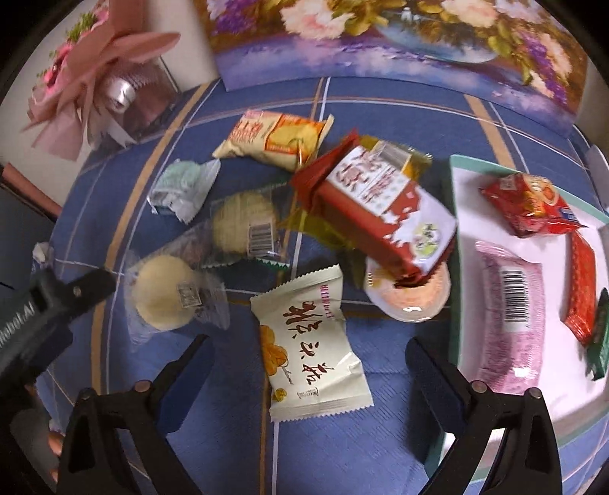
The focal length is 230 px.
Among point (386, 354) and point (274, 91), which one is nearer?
point (386, 354)

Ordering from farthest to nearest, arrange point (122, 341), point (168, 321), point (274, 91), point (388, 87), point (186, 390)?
1. point (274, 91)
2. point (388, 87)
3. point (122, 341)
4. point (168, 321)
5. point (186, 390)

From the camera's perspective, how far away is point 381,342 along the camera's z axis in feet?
0.46

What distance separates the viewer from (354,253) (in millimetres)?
159

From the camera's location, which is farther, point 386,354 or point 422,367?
point 386,354

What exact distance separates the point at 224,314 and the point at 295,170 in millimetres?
123

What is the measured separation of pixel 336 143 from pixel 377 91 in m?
0.12

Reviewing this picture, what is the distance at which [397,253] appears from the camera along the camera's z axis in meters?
0.09

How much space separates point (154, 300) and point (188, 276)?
0.03 metres

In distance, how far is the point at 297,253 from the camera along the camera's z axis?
0.17 meters

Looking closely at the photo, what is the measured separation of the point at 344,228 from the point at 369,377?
3.77 inches

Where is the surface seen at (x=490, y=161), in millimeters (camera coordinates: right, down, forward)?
(185, -108, 164)

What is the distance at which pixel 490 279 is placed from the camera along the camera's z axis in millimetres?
112

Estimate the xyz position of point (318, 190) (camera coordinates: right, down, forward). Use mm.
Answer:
(4, -35, 101)

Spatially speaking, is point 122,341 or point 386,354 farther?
point 122,341

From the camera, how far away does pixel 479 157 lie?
0.17m

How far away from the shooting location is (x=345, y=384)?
12.3 centimetres

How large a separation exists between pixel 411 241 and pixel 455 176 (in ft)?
0.38

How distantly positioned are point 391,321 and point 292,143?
0.15 m

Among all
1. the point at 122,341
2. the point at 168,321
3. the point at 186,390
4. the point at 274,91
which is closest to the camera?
the point at 186,390

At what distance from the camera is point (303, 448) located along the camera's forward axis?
0.410ft

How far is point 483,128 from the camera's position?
0.18m

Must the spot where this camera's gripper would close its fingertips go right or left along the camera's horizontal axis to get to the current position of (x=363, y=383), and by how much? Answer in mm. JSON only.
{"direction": "right", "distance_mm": 31}

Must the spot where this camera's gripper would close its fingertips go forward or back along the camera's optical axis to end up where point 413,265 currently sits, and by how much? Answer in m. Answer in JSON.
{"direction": "back", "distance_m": 0.037}

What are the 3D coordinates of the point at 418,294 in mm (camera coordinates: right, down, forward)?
(57, 14, 111)

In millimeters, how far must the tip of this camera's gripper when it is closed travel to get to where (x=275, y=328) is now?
21

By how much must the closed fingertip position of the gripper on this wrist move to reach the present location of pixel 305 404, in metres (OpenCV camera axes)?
(-0.003, 0.046, -0.004)
